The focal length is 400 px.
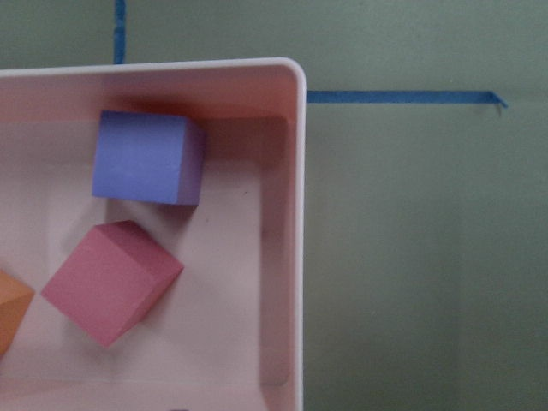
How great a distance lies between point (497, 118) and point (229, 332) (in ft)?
0.92

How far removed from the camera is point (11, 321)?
1.090ft

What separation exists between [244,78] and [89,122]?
0.559 ft

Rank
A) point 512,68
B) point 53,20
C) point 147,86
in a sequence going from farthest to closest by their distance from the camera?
point 53,20, point 512,68, point 147,86

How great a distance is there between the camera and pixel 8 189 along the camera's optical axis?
0.35m

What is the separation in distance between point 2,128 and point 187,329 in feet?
0.78

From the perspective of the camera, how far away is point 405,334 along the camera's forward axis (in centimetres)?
32.2

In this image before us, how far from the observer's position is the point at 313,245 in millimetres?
327

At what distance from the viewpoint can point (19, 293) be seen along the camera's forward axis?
332mm

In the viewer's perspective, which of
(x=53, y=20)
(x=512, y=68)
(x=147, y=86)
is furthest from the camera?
(x=53, y=20)

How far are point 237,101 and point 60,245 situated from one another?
0.20 m

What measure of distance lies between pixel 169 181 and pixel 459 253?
0.762ft

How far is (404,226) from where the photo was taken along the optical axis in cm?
32.2

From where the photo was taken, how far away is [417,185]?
1.053 feet

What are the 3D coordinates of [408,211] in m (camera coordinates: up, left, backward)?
(-0.006, -0.108, -0.322)

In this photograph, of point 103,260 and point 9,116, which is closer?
point 103,260

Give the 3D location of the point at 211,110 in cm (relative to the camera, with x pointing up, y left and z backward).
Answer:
(7.4, 5.0, -31.2)

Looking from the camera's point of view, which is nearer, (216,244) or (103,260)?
(103,260)

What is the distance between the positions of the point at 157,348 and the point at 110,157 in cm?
16.8

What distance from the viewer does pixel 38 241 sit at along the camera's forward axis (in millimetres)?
345

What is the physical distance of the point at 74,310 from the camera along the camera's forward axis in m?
0.28

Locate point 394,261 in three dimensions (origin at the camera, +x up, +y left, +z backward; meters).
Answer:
(-0.047, -0.097, -0.323)

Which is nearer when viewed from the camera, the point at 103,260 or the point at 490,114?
the point at 103,260
